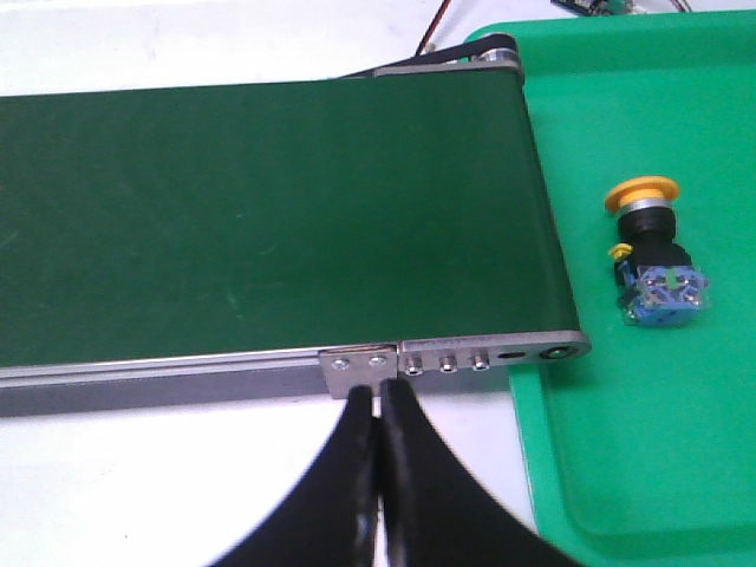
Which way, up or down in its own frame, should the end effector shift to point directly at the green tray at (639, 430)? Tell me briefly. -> Move the gripper down.
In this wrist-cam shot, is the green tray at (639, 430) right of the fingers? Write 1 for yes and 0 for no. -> 1
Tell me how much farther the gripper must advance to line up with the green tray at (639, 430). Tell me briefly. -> Approx. 0.146 m.
